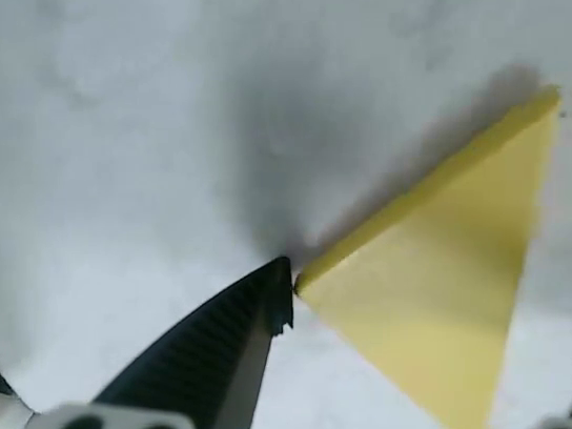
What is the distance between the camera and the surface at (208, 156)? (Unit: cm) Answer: 10.8 centimetres.
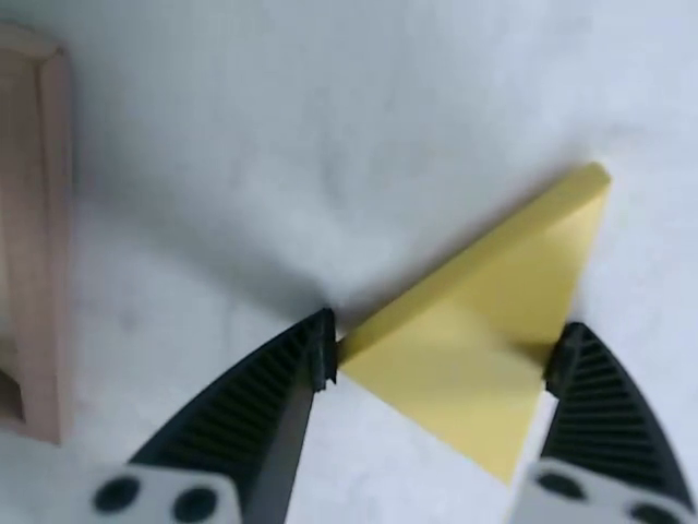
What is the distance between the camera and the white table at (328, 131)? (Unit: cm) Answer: 8.9 centimetres.
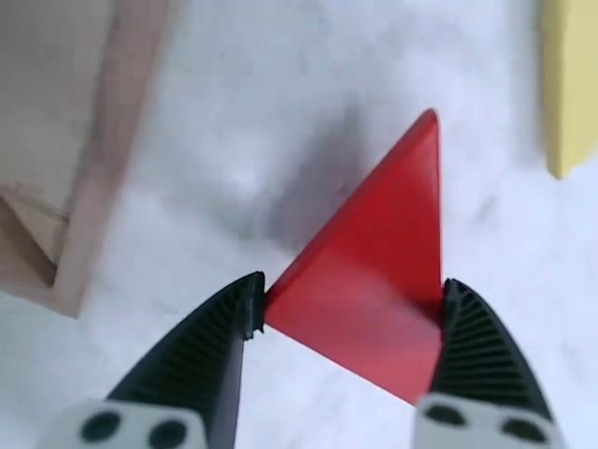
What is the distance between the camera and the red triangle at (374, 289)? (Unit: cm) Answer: 11.3 centimetres.
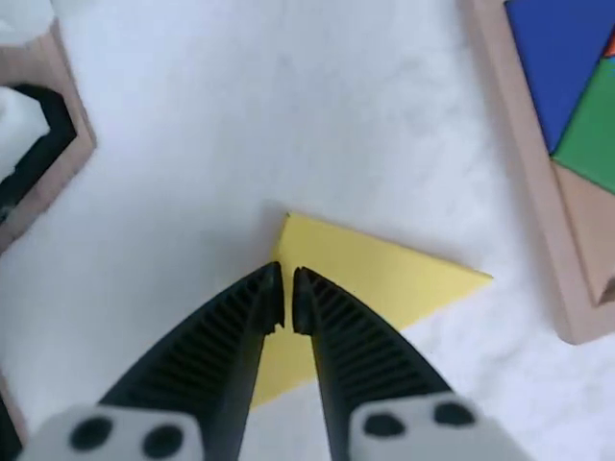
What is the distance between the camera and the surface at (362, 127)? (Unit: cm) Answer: 14.1 centimetres.
